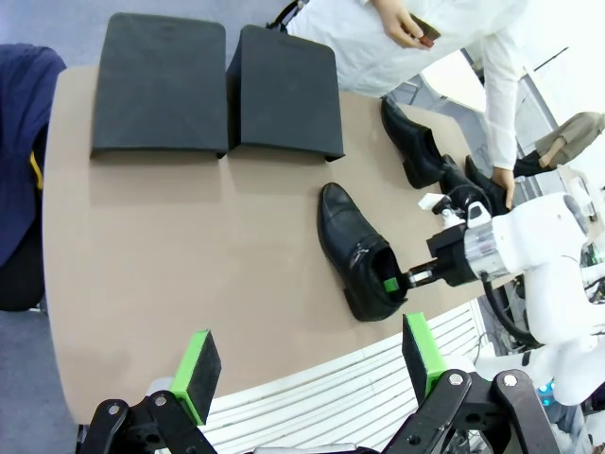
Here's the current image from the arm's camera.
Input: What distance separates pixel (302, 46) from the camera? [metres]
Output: 0.626 m.
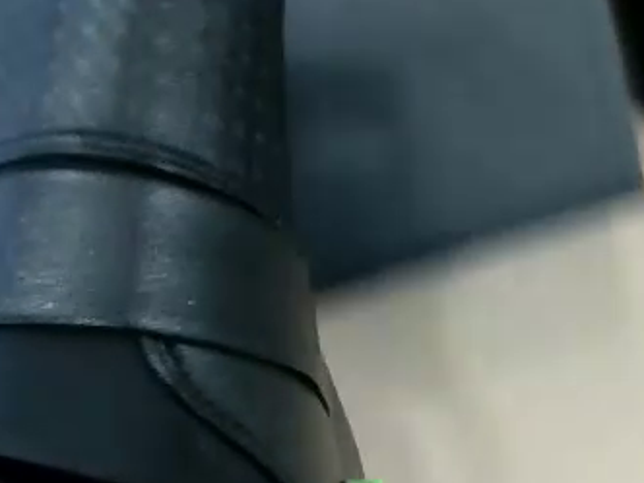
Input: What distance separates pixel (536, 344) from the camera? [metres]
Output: 0.308 m.
